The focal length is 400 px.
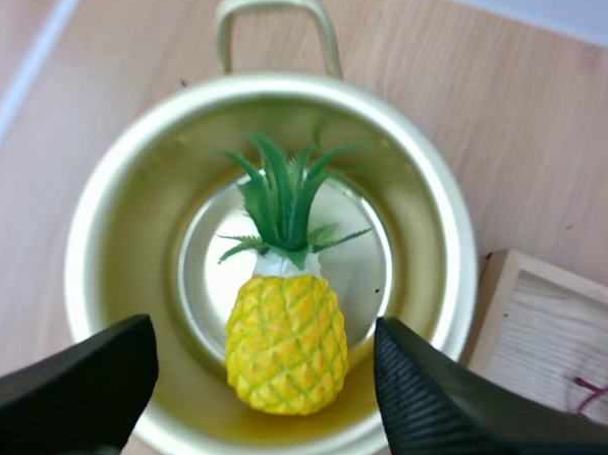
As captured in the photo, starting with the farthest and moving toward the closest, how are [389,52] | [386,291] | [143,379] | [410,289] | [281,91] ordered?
[389,52], [386,291], [410,289], [281,91], [143,379]

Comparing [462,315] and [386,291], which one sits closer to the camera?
[462,315]

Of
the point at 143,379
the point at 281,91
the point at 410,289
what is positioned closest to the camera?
the point at 143,379

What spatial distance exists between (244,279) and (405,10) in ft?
0.649

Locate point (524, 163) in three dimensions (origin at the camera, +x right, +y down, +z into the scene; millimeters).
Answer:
(129, -37, 227)

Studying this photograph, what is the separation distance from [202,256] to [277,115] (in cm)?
9.4

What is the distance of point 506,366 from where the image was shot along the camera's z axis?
0.200 m

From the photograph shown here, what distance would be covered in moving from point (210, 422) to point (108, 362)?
81 mm

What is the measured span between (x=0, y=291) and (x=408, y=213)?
243 millimetres

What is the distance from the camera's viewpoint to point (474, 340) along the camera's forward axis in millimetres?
193

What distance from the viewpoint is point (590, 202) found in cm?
22.0

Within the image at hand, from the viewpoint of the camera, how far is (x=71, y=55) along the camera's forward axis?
0.264m

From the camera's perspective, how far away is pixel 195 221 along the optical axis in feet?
0.742

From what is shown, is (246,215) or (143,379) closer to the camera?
(143,379)

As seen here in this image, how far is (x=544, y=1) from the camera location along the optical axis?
0.241 m

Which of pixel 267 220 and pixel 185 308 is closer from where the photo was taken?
pixel 267 220

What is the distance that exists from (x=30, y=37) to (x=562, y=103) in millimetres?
349

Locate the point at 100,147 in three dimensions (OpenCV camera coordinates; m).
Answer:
(-0.129, -0.051, 0.251)

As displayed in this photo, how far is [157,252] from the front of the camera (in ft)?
0.687

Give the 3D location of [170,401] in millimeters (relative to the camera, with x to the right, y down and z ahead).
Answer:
(-54, 71, 161)

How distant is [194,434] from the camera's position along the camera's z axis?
14.8 cm

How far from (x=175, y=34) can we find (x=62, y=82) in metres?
0.082

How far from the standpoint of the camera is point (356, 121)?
0.168 metres
